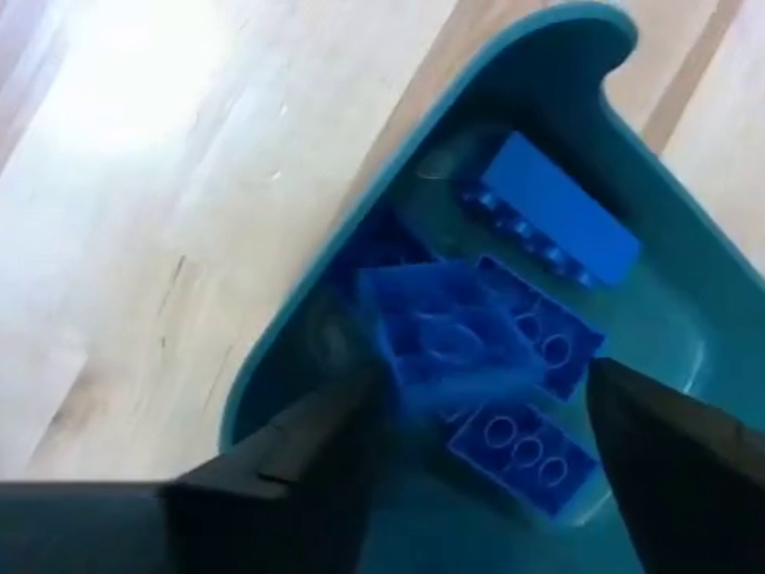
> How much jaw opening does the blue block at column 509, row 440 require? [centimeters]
Approx. 3.1 cm
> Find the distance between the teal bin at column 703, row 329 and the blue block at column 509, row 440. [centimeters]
Approx. 10.5 cm
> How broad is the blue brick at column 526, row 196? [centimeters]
Approx. 2.7 cm
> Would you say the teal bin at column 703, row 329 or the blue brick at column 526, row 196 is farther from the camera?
The teal bin
